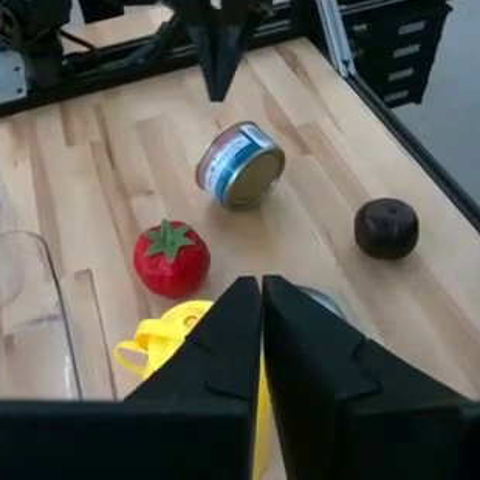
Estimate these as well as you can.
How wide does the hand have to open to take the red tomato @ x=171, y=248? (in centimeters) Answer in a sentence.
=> For the red tomato @ x=171, y=248, the width is 7 centimeters.
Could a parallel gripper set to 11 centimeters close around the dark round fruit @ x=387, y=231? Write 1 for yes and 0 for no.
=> 1
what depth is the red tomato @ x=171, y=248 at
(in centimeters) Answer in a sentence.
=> The distance between the lens and the red tomato @ x=171, y=248 is 42 centimeters.
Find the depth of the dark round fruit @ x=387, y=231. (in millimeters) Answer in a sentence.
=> The camera sees the dark round fruit @ x=387, y=231 at a depth of 434 millimeters.
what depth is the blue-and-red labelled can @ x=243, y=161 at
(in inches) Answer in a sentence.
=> The depth of the blue-and-red labelled can @ x=243, y=161 is 18 inches.
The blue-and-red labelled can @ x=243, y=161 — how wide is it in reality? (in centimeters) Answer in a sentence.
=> The span of the blue-and-red labelled can @ x=243, y=161 from edge to edge is 8 centimeters.
